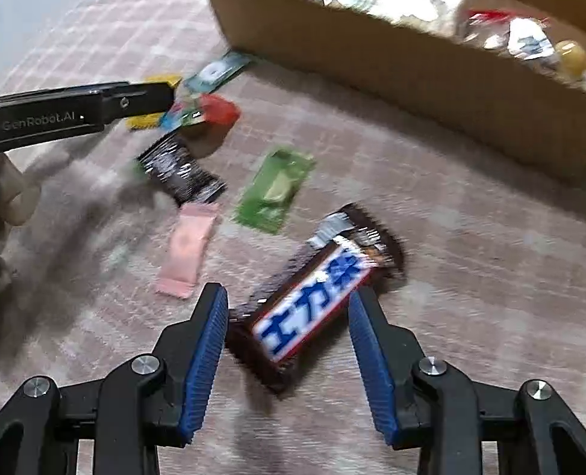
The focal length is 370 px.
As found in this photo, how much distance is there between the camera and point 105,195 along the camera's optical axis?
208mm

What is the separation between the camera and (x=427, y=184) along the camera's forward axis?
6.87 inches

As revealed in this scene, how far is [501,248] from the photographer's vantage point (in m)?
0.153

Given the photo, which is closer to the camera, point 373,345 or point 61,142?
point 373,345

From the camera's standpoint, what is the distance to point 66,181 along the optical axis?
221 mm

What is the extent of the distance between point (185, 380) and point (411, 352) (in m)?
0.055

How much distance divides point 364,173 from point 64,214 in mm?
186

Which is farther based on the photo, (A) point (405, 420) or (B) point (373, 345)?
(B) point (373, 345)

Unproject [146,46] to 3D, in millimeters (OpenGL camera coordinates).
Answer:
(-128, 164, -274)

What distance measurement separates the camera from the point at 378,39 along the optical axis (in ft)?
0.508

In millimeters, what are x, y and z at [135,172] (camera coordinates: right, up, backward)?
(-97, 38, -211)

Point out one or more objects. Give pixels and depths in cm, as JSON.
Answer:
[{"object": "plaid cloth", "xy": [554, 302], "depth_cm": 13.6}]

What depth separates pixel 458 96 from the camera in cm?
15.7

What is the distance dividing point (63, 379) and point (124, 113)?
0.148 m

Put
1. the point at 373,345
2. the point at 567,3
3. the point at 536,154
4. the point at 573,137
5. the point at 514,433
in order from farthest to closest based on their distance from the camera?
the point at 567,3 > the point at 536,154 > the point at 573,137 > the point at 373,345 > the point at 514,433

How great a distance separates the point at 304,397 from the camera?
0.142 meters

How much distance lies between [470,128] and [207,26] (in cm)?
22.5

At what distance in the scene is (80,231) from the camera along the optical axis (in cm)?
19.9
